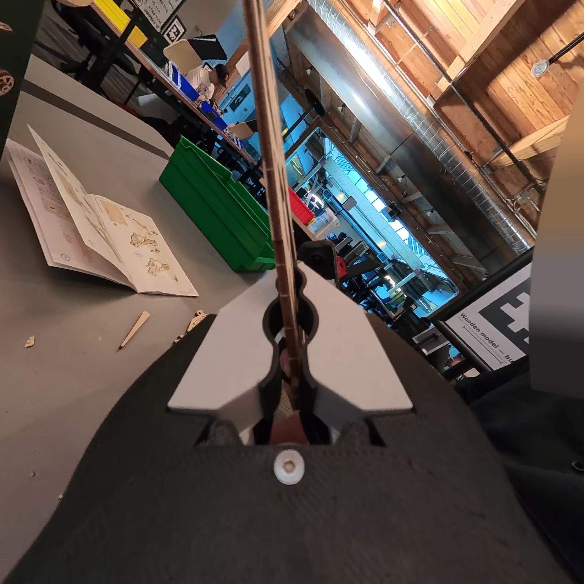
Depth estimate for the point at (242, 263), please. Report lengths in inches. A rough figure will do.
20 inches.
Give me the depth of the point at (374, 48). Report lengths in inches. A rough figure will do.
127 inches.
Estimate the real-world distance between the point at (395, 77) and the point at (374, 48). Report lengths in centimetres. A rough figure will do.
45 centimetres.
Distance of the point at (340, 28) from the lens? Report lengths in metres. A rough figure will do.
3.25 metres.
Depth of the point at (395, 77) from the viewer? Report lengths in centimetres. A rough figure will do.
325 centimetres.
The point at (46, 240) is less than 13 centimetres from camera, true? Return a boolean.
False
